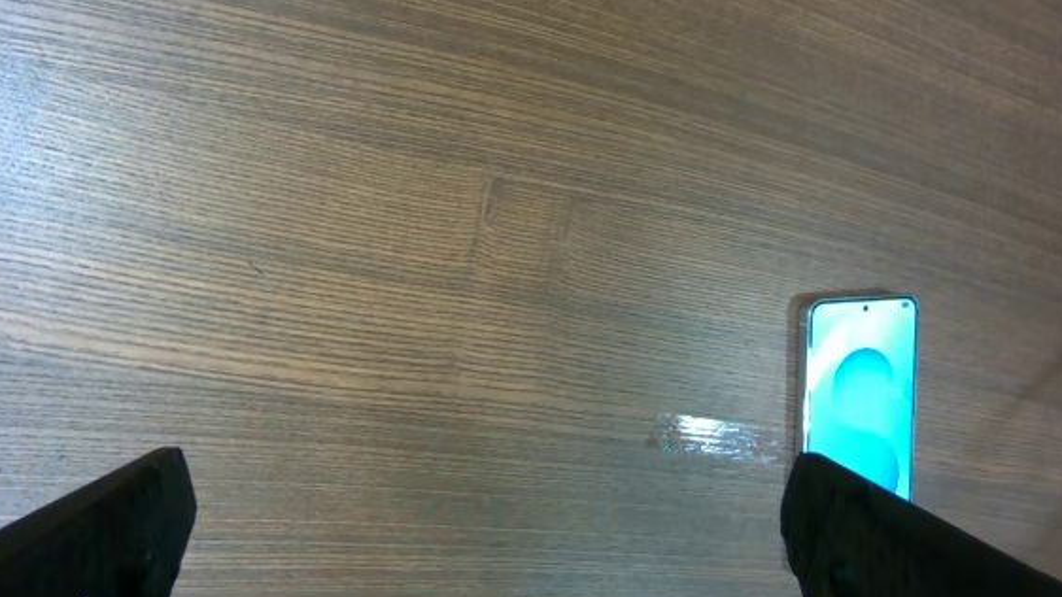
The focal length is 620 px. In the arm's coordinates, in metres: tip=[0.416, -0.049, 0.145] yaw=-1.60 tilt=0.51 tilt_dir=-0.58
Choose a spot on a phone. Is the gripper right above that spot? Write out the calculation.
Phone: pixel (860, 358)
Going straight down, the gripper lands at: (384, 337)
Error right in the picture: about 0.238 m
Error up in the picture: about -0.016 m
Picture right, in the arm's axes = (cos(yaw), sin(yaw)) = (cos(-1.60), sin(-1.60)) = (-0.029, -1.000)
Picture up, in the arm's axes = (-sin(yaw), cos(yaw)) = (1.000, -0.029)
Move = error right * picture right + error up * picture up = 0.238 * (-0.029, -1.000) + (-0.016) * (1.000, -0.029) = (-0.023, -0.238) m
New position = tip + move = (0.416, -0.049) + (-0.023, -0.238) = (0.393, -0.287) m
Length of the move = sqrt((-0.023)^2 + (-0.238)^2) = 0.239 m
Lined up (within 0.02 m)? 0.239 >= 0.02, so no
